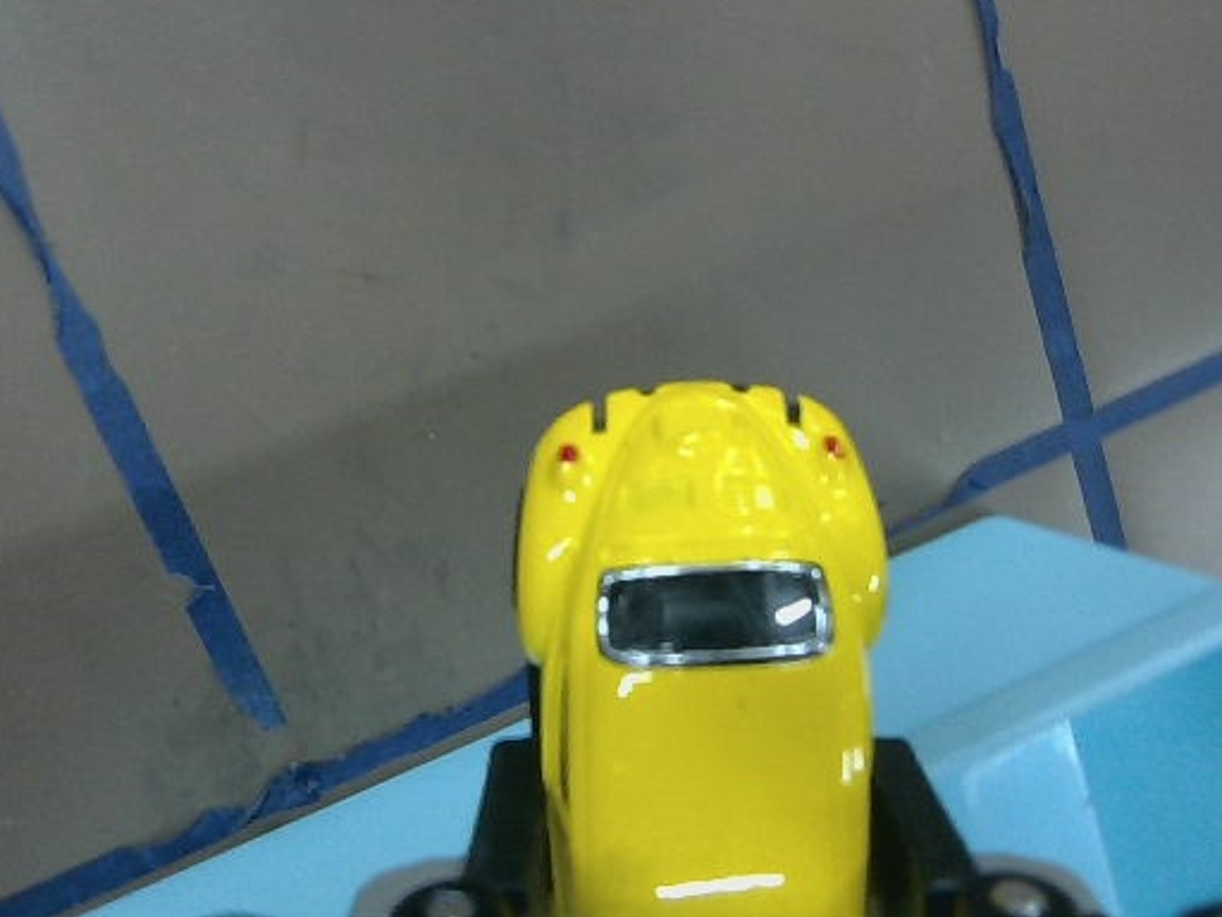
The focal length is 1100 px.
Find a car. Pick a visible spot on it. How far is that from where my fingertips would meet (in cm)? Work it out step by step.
Where the fingertips would meet: at (702, 811), depth ≈ 16.0 cm
Car: at (700, 588), depth ≈ 13.0 cm
Forward = object depth - fingertip depth = 13.0 - 16.0 = -3.0 cm
Right of the fingertips ≈ -0.2 cm
Down from the fingertips ≈ -3.7 cm
Distance = √(forward² + right² + down²) = √((-3.0)² + (-0.2)² + (-3.7)²) = 4.8 cm
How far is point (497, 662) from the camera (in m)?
0.292
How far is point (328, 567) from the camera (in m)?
0.277
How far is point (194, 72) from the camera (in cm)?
25.1
